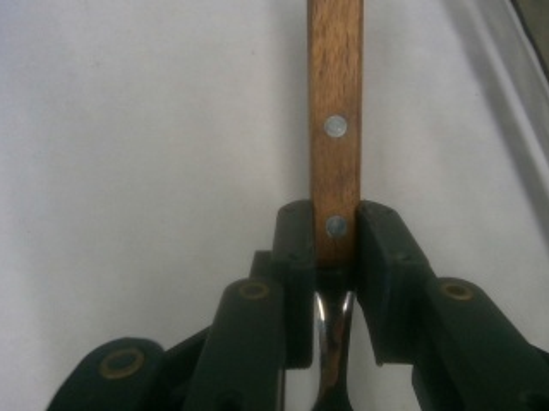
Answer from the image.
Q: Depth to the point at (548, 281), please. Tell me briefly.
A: I'd estimate 11.8 centimeters.
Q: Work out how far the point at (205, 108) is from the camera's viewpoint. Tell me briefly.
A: I'd say 13.5 centimeters.
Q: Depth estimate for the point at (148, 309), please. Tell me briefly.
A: Estimated at 12.6 centimeters.
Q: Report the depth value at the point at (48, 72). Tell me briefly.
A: Its depth is about 14.0 centimeters.
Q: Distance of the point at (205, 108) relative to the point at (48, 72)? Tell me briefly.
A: roughly 5.9 centimeters
